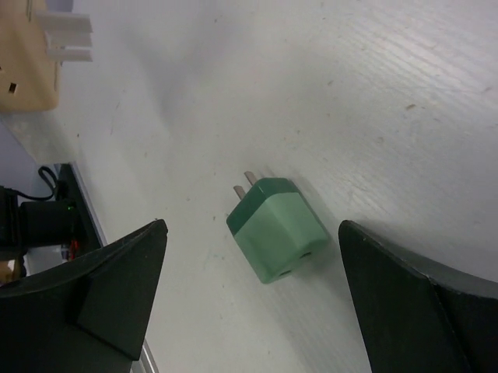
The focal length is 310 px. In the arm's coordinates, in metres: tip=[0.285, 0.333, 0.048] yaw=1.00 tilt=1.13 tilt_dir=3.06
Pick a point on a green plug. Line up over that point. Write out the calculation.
Green plug: at (277, 232)
Going straight down, the gripper lands at: (267, 227)
Error right in the image ≈ 0.006 m
Error up in the image ≈ -0.002 m
Image right, in the arm's axes = (cos(yaw), sin(yaw)) = (cos(1.00), sin(1.00)) = (0.540, 0.841)
Image up, in the arm's axes = (-sin(yaw), cos(yaw)) = (-0.841, 0.540)
Move = error right × image right + error up × image up = 0.006 × (0.540, 0.841) + (-0.002) × (-0.841, 0.540) = (0.005, 0.004) m
Goal = tip + move = (0.285, 0.333) + (0.005, 0.004) = (0.290, 0.337) m
Distance to move = √(0.005² + 0.004²) = 0.006 m
Lined up already (within 0.02 m)? 0.006 < 0.02, so yes
